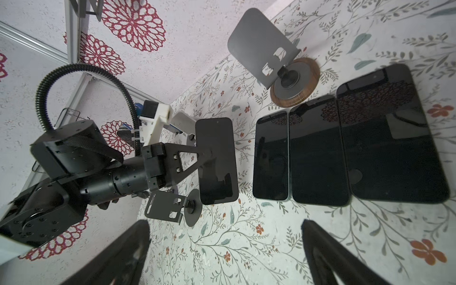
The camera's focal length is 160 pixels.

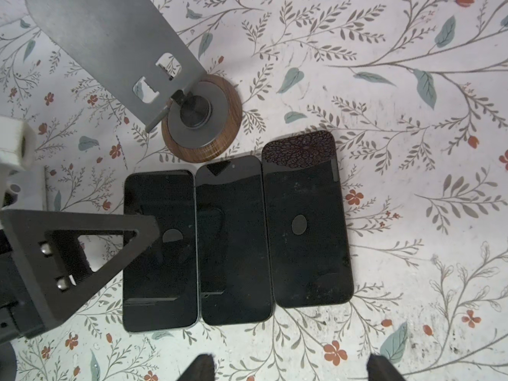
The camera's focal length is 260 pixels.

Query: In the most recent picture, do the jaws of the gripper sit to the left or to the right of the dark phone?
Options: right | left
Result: right
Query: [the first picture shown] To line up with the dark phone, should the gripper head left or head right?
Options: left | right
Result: right
